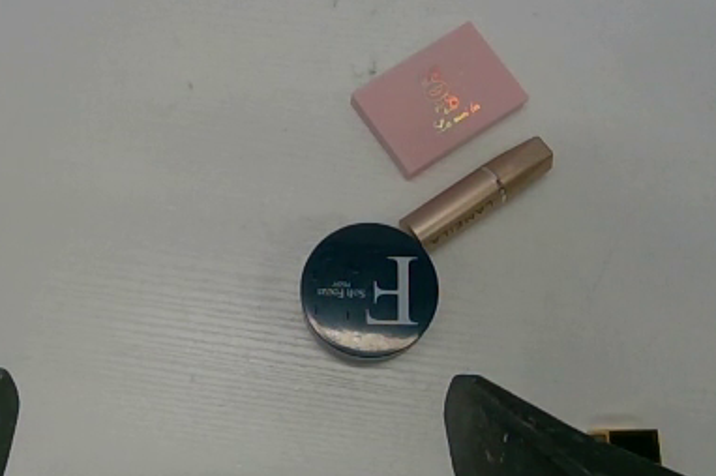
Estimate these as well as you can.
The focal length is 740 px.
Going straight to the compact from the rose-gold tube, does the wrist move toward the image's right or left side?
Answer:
Left.
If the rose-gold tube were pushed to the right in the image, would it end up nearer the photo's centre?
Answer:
No.
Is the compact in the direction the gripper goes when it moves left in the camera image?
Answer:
No.
